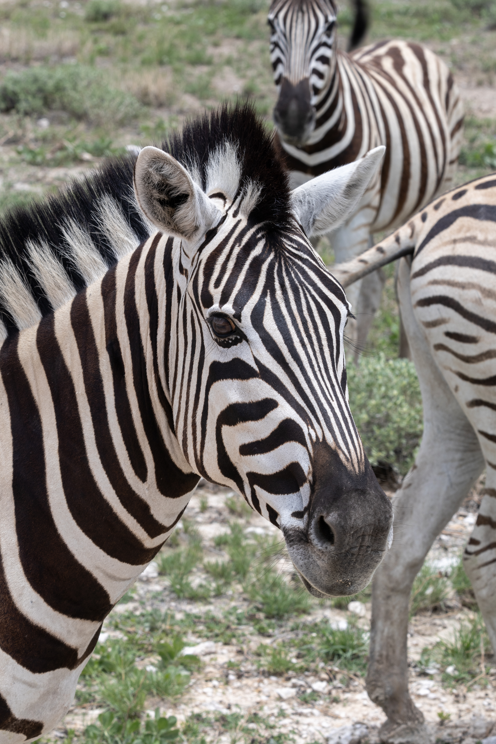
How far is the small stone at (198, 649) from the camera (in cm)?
705.9
